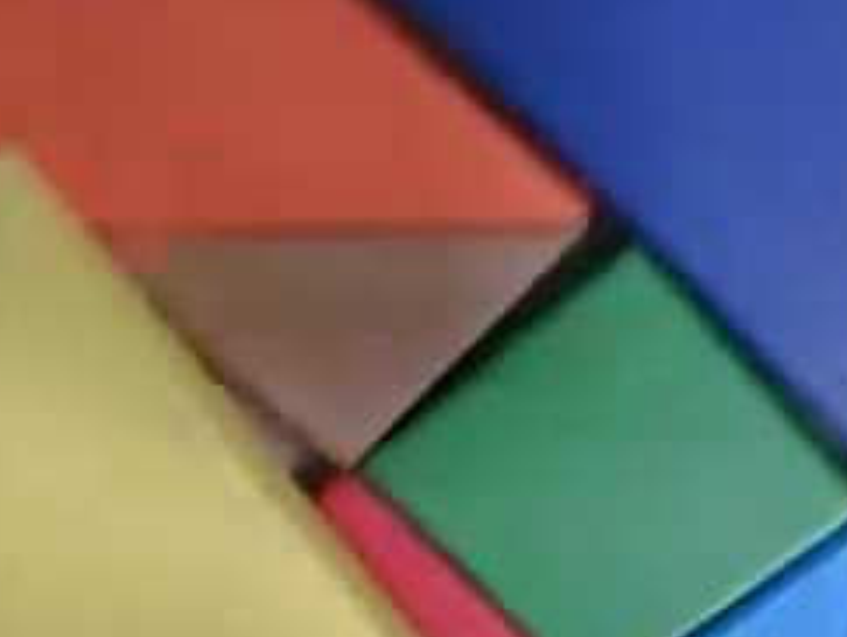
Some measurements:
Operator: With the tan triangle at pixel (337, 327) as the reference, is the green square down or up on screen?
Robot: down
Operator: From what you can see, is the green square narrow enough to fit between fingers opened to 4.6 cm? Answer yes or no.
Robot: yes
Operator: In which direction, left or right, would the green square need to slide to be horizontally centred in this wrist-camera image?
Robot: left
Operator: Which horizontal direction in the frame leads the tan triangle to the green square?
Robot: right
